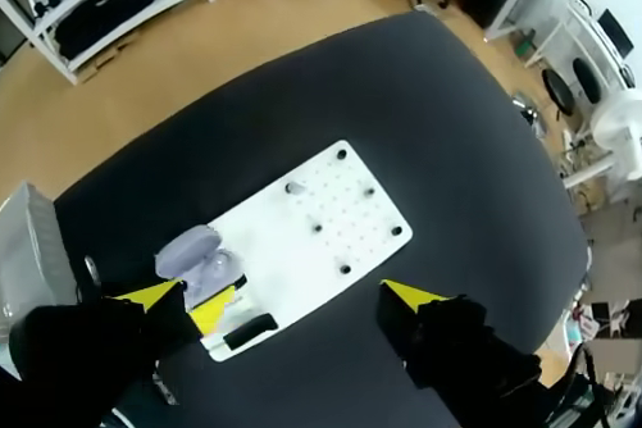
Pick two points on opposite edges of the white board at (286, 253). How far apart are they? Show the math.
Actual size ≈ 16.0 cm
Endpoints: (250, 197), (320, 306)
Size in the image = √((320 - 250)² + (306 - 197)²) = 130 px
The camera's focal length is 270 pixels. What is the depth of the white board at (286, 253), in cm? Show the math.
Depth = focal length × actual size / size in the image = 270 × 16.0 / 130 = 33.2 cm
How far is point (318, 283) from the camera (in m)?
0.309
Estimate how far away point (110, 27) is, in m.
1.270
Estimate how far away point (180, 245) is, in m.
0.156
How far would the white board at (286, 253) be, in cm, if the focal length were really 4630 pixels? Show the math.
Depth = focal length × actual size / size in the image = 4630 × 16.0 / 130 = 569.8 cm
